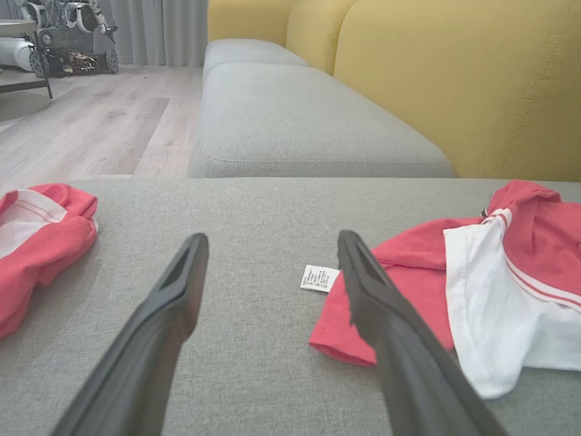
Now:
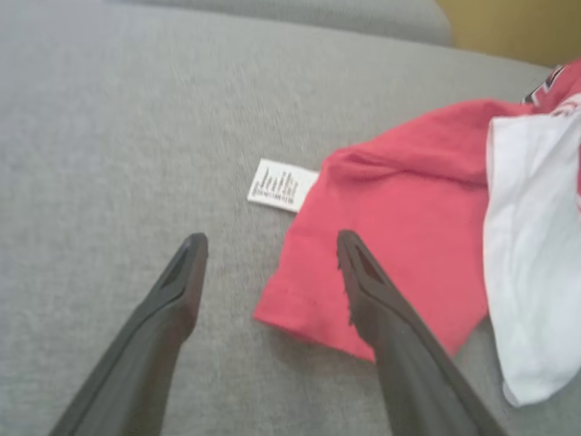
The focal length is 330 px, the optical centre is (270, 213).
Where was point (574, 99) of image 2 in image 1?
[495, 212]
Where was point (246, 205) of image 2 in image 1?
[300, 290]
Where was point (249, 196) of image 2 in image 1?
[301, 285]
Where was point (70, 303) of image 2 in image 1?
[213, 340]
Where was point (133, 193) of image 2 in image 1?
[238, 286]
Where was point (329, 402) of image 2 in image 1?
[355, 393]
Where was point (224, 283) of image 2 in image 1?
[291, 331]
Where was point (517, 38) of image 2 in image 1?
[503, 161]
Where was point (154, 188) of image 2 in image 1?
[248, 284]
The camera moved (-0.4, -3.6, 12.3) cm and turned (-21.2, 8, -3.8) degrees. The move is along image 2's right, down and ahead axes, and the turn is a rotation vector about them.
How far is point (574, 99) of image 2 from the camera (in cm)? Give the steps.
In image 1: (495, 212)
Lens distortion: too large to triangulate
Estimated depth: about 17.1 cm
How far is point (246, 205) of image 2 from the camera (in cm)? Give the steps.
In image 1: (300, 290)
Lens distortion: small
With the camera's turn undone = (300, 290) rotated by (21.2, -8, 3.8) degrees = (252, 166)
Disparity in y = 166 - 205 = -39 px
Pixels from centre = 166 - 213 = -47 px
Depth = (focal length * move down - pixels from centre * move ahead) / disparity = (330 * (-3.6) - (-47) * 12.3) / (-39) = (-1188 - (-578.1)) / (-39) = -609.9 / (-39) = 15.6 cm
